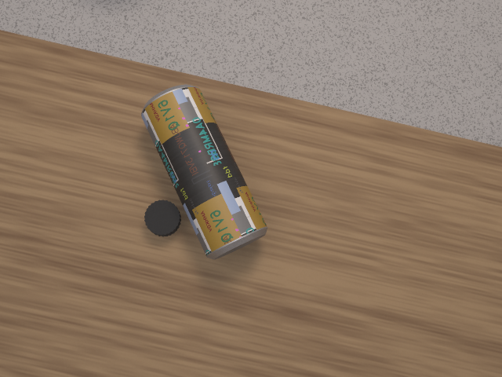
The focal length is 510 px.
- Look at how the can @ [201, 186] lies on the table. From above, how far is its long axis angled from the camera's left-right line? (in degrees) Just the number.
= 64
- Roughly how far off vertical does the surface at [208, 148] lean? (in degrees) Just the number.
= 70
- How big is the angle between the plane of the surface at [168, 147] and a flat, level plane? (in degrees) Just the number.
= 44
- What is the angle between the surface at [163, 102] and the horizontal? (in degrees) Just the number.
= 15
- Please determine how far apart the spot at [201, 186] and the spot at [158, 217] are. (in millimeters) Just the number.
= 55
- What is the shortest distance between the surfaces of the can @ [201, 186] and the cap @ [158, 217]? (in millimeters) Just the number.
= 7
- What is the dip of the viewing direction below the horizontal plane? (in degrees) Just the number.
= 78
